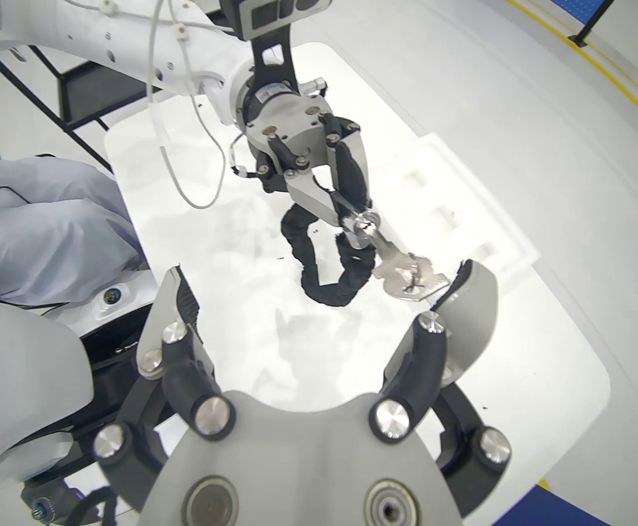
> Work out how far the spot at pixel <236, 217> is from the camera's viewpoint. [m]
Approximately 0.448 m.
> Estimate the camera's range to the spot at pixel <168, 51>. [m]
0.226 m.
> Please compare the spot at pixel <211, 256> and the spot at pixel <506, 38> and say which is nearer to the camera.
Should be the spot at pixel <211, 256>.
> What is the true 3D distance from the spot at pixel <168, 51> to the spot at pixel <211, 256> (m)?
Roughly 0.293 m in a straight line.
